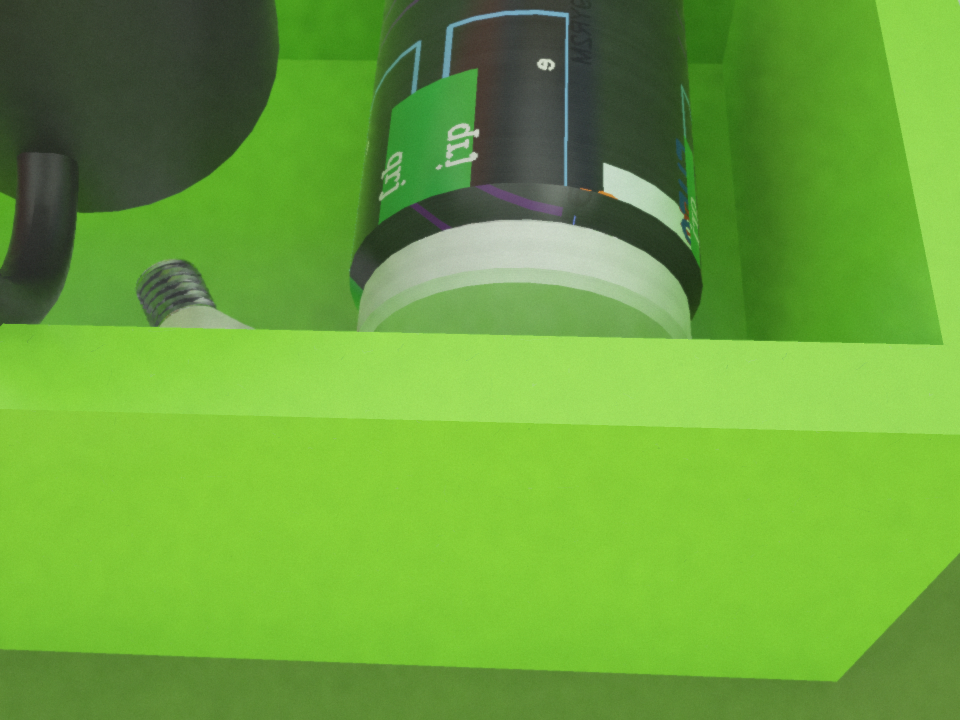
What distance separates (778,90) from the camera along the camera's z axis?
10.03 inches

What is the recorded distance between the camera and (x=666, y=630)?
0.712 feet

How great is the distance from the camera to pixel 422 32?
247mm

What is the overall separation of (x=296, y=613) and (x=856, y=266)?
0.125 meters

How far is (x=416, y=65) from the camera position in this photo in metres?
0.243

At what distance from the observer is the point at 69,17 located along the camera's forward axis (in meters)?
0.146

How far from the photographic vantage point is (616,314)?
0.706 feet

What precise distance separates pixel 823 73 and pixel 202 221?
176mm

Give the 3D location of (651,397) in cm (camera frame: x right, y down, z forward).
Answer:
(2.3, 0.5, 14.5)

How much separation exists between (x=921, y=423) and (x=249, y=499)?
3.85 inches

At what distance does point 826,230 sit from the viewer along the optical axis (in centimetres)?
20.9

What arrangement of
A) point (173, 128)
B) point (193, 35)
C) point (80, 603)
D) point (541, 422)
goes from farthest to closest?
point (80, 603)
point (173, 128)
point (193, 35)
point (541, 422)

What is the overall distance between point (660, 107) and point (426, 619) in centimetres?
12.0

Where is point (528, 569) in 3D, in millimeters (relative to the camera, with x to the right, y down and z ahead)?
(8, 36, 191)

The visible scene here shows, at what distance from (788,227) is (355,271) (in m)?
0.096

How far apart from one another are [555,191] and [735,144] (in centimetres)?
11.6

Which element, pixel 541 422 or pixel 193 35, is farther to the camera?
pixel 193 35

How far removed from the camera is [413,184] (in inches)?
8.79

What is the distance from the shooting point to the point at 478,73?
23.0 centimetres

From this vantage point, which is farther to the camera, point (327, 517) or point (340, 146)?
point (340, 146)

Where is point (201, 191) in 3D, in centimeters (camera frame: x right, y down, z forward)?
(-8.1, -4.9, 31.7)

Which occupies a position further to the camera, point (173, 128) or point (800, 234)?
point (800, 234)

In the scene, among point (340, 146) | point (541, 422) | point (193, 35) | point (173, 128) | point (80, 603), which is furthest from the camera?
point (340, 146)
